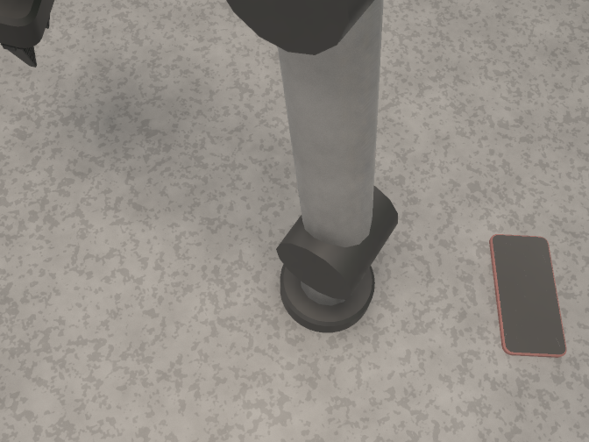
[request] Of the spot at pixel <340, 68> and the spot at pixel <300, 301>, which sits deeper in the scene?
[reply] The spot at pixel <300, 301>, by depth.
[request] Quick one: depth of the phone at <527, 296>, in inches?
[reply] About 28.2 in from the camera.
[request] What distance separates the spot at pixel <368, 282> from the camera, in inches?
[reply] Around 27.1 in.
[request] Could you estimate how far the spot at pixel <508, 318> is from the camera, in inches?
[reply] Roughly 27.7 in from the viewpoint.
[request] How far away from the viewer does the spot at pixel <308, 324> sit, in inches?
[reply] Somewhere near 26.7 in.
